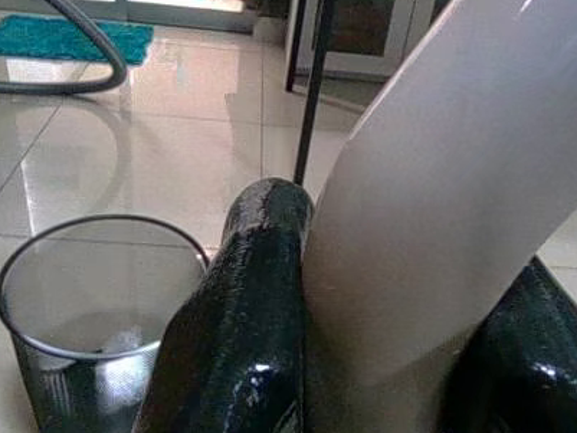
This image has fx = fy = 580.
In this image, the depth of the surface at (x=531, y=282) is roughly 6.5 cm.
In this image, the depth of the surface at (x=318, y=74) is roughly 104.1 cm.
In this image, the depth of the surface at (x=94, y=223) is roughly 74.5 cm.
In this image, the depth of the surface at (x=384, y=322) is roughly 6.2 cm.
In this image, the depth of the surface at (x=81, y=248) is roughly 75.4 cm.
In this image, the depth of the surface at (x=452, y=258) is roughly 5.7 cm.
